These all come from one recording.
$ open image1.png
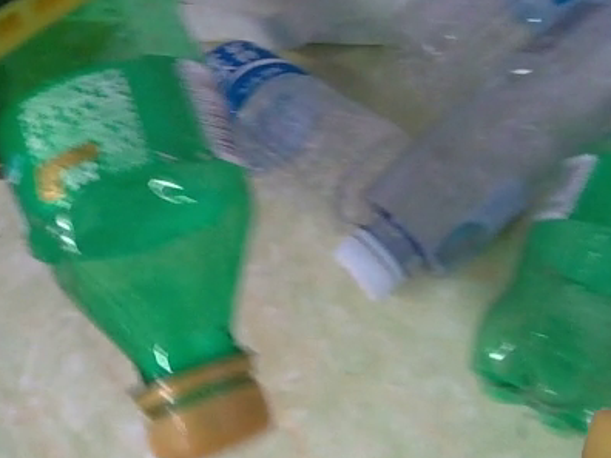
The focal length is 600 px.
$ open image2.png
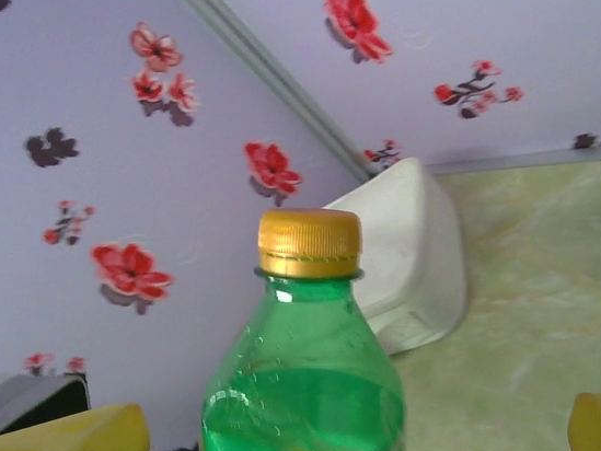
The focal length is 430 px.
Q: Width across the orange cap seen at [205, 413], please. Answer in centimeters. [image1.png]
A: About 2.0 centimeters across.
